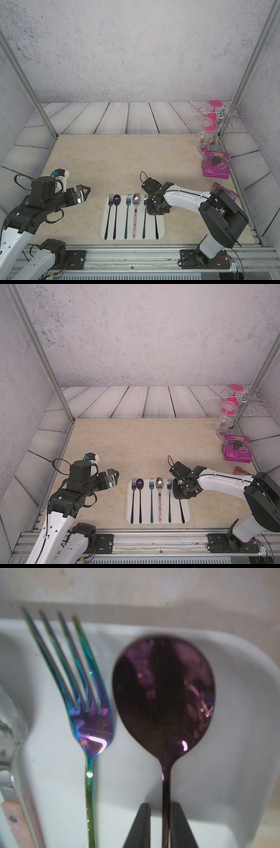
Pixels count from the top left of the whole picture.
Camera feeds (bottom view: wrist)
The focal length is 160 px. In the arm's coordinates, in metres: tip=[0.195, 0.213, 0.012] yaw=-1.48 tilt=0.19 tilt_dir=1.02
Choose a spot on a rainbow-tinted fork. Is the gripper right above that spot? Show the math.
Rainbow-tinted fork: pixel (86, 703)
Going straight down, the gripper lands at: (163, 800)
Offset right in the picture: about -0.035 m
Offset up in the picture: about 0.059 m
Picture right, in the arm's axes = (cos(yaw), sin(yaw)) = (cos(-1.48), sin(-1.48)) = (0.091, -0.996)
Picture up, in the arm's axes = (-sin(yaw), cos(yaw)) = (0.996, 0.091)
Move = offset right * picture right + offset up * picture up = -0.035 * (0.091, -0.996) + 0.059 * (0.996, 0.091) = (0.056, 0.040) m
Target = tip + move = (0.195, 0.213) + (0.056, 0.040) = (0.251, 0.253) m
Length of the move = sqrt(0.056^2 + 0.040^2) = 0.069 m
Lined up (within 0.02 m)? 0.069 >= 0.02, so no
